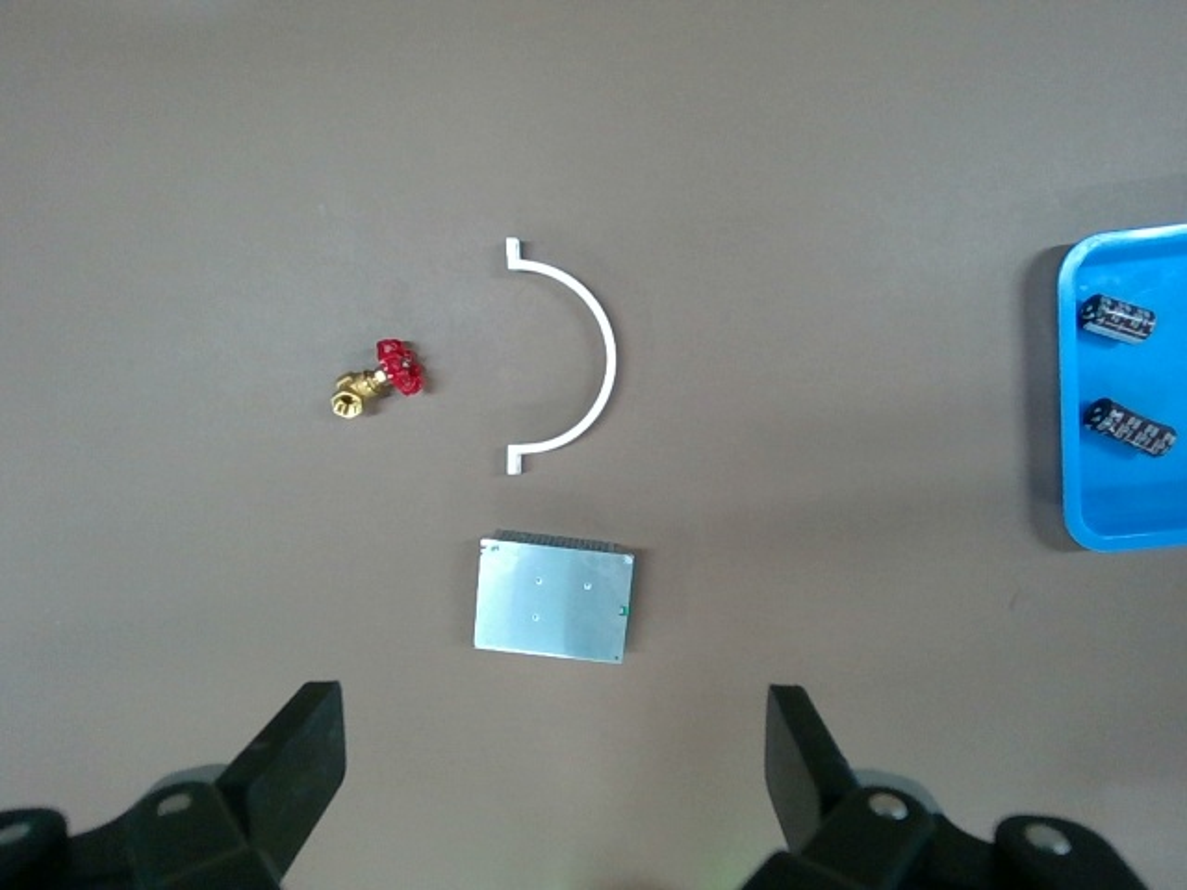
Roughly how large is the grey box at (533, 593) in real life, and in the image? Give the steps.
True size ≈ 12.9 cm
Edge pixels: (480, 588), (629, 604)
Size in the image = sqrt((629 - 480)^2 + (604 - 588)^2) = 150 px
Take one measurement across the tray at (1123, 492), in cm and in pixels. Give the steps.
True size ≈ 26.0 cm
Edge pixels: (1122, 232), (1122, 549)
Size in the image = 549 - 232 = 317 px
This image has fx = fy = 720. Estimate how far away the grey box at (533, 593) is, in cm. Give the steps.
Distance = focal length * true size / size in the image = 720 * 12.9 / 150 = 61.9 cm
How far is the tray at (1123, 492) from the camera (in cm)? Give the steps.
Distance = focal length * true size / size in the image = 720 * 26.0 / 317 = 59.1 cm
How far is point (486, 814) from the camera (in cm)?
68.7
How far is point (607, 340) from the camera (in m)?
0.603
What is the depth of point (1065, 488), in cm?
59.4
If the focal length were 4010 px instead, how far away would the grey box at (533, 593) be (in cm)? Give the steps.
Distance = focal length * true size / size in the image = 4010 * 12.9 / 150 = 344.9 cm
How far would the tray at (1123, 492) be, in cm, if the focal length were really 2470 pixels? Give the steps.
Distance = focal length * true size / size in the image = 2470 * 26.0 / 317 = 202.6 cm
